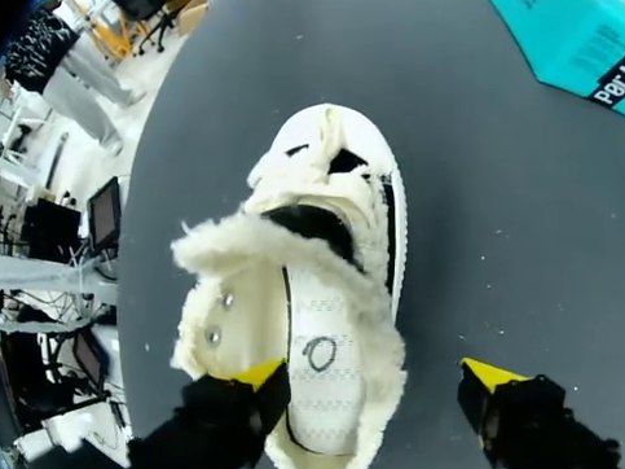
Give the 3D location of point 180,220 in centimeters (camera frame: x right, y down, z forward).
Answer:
(-12.4, -1.5, 23.2)

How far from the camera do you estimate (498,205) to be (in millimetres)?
178

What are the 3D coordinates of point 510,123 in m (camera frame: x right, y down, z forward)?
(0.177, -0.111, 0.190)

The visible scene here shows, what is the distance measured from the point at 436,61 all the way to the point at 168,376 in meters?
0.403

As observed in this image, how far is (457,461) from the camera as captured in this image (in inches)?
5.48

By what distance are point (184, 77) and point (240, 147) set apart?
17.2cm

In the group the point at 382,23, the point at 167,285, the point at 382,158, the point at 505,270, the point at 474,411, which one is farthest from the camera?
the point at 382,23

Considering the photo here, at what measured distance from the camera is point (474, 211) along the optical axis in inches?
7.13

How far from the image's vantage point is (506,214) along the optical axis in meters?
0.175

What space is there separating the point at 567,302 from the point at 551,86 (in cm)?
25.1

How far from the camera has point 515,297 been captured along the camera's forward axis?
16.0cm

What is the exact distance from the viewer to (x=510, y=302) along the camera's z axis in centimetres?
16.0

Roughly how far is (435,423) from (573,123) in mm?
338

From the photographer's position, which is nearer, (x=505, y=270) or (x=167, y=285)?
(x=505, y=270)

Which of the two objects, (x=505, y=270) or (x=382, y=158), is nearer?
(x=382, y=158)

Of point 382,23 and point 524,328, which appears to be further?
point 382,23

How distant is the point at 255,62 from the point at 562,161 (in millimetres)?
338

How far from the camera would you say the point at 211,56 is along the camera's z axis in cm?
28.2

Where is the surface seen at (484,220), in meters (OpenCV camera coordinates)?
(0.130, -0.013, 0.178)

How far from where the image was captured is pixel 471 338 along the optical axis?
0.531ft

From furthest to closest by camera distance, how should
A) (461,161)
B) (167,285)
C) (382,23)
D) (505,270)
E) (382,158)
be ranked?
(382,23) → (167,285) → (461,161) → (505,270) → (382,158)

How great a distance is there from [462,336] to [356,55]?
0.280 m

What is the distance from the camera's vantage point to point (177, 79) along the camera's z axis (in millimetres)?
285
